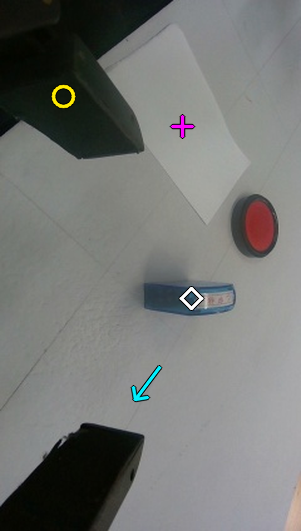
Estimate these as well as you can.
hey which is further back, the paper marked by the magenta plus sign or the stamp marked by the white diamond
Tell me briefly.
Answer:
It's the paper.
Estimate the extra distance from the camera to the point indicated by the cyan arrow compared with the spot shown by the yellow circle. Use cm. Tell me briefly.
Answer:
The point indicated by the cyan arrow is 15.6 centimetres farther back.
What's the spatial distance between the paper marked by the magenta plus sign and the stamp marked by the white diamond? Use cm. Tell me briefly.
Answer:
Around 16.5 centimetres.
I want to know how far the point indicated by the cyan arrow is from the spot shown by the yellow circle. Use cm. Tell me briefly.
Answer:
Estimated: 21.4 centimetres.
